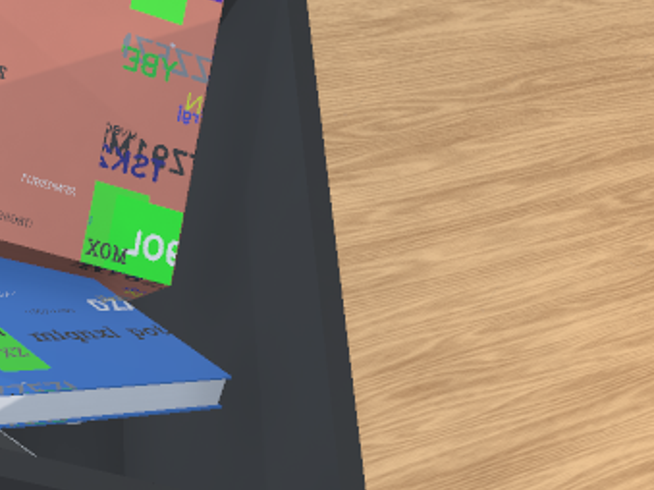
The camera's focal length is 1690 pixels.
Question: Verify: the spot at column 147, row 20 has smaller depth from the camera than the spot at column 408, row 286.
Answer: Yes.

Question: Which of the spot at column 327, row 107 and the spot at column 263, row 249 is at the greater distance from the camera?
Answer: The spot at column 327, row 107.

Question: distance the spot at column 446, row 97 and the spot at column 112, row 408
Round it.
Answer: 63 cm.

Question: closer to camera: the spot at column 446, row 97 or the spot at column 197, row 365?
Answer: The spot at column 197, row 365.

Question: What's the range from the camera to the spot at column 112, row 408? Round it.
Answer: 74 cm.

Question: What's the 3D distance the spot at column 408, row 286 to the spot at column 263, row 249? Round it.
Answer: 33 cm.

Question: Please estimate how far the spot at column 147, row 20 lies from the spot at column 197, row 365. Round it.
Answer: 19 cm.

